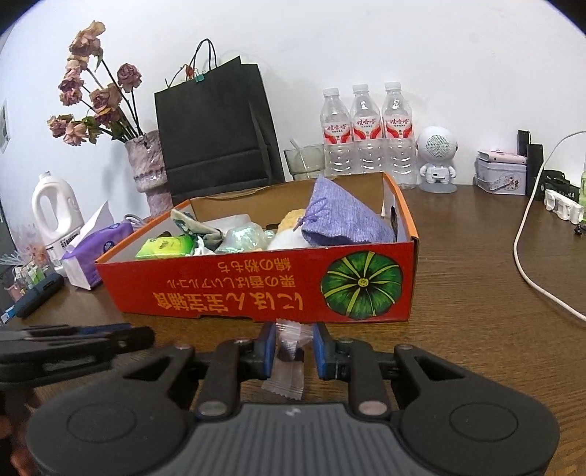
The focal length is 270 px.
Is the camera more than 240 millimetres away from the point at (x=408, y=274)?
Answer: nope
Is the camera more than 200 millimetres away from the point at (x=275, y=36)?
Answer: yep
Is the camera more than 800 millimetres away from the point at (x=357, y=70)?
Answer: nope
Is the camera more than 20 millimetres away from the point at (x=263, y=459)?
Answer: yep
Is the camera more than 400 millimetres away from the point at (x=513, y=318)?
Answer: nope
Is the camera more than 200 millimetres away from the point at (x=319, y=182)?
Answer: yep
